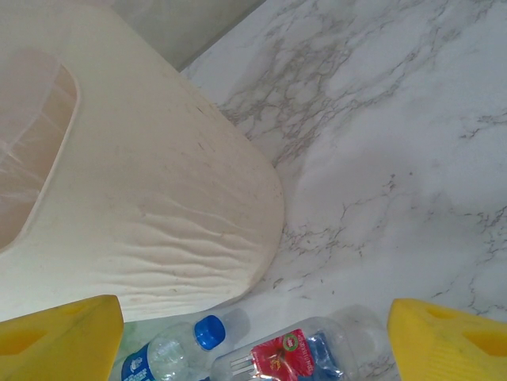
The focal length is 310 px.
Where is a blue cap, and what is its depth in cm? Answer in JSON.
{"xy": [208, 329], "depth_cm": 31.3}
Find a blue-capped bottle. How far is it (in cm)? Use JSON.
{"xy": [175, 356], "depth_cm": 31.6}
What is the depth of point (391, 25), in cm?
34.4
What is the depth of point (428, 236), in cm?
26.6
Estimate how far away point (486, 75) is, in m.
0.278
